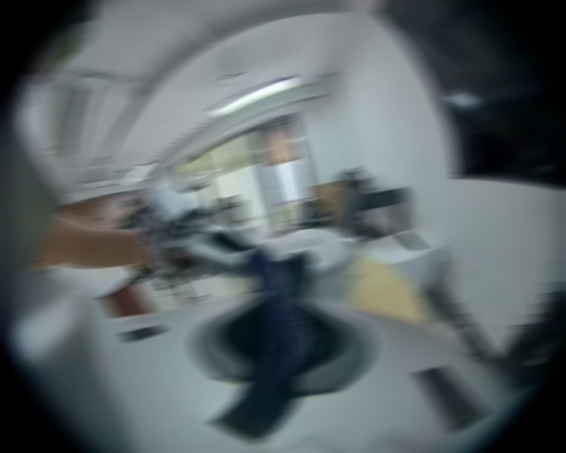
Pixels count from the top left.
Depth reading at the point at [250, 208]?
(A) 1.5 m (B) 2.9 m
(B)
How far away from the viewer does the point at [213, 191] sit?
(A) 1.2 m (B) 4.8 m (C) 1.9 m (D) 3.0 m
(D)
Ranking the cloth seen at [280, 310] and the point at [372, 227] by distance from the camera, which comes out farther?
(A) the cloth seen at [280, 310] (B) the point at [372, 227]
(B)
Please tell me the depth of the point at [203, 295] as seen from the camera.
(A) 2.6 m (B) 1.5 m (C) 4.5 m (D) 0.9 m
(B)
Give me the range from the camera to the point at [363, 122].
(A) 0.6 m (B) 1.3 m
(B)
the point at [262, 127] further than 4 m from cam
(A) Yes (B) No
(B)
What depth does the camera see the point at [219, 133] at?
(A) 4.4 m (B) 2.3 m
(B)
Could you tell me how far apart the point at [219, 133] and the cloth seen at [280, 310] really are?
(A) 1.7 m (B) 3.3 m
(B)
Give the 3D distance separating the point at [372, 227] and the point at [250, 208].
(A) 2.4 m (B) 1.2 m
(A)
